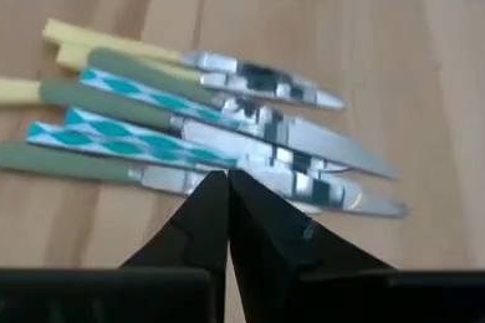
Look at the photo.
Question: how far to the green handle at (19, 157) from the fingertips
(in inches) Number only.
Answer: 8.3

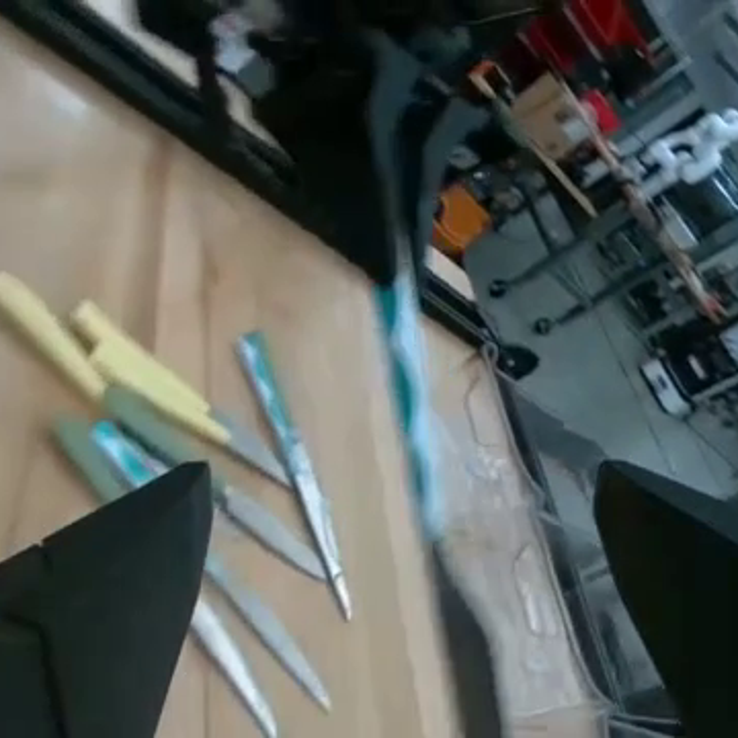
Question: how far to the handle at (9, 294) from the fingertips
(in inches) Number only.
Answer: 13.6

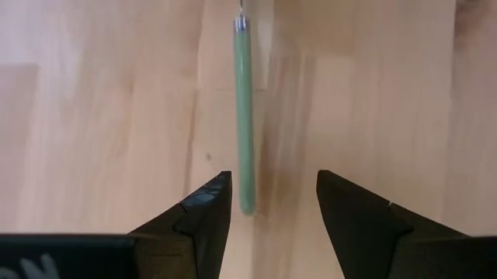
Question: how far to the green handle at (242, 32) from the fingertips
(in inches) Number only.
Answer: 3.8

